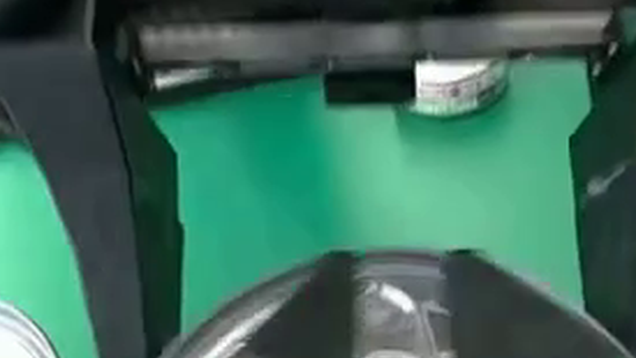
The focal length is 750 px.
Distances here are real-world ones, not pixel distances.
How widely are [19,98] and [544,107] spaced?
0.408m

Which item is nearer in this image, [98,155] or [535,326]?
[535,326]

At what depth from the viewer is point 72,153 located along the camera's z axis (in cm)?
13.0

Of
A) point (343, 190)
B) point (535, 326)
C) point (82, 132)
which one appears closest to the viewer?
point (535, 326)

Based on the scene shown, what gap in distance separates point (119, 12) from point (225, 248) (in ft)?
1.036

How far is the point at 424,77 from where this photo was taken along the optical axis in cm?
48.5

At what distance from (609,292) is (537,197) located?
0.296m

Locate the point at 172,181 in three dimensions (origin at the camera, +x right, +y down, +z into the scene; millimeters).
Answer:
(-30, 0, 155)

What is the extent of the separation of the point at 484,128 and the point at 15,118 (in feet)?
1.265

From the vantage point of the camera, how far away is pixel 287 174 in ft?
1.592

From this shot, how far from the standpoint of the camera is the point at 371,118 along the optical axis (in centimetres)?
50.7

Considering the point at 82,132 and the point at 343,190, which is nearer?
the point at 82,132

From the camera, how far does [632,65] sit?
13.6 cm

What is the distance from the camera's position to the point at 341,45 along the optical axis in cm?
14.7

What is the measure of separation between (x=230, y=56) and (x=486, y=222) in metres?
0.301

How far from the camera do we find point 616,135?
0.142 meters

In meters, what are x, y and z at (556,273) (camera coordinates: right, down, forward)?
(0.124, 0.049, 0.389)

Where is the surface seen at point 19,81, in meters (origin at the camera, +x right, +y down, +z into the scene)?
(-0.050, -0.016, 0.125)

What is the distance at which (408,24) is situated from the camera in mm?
146

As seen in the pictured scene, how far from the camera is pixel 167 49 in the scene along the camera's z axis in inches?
5.82

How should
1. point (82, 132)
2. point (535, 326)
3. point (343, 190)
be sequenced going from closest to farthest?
point (535, 326), point (82, 132), point (343, 190)

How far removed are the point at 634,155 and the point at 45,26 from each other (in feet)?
0.347

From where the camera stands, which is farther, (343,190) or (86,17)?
(343,190)
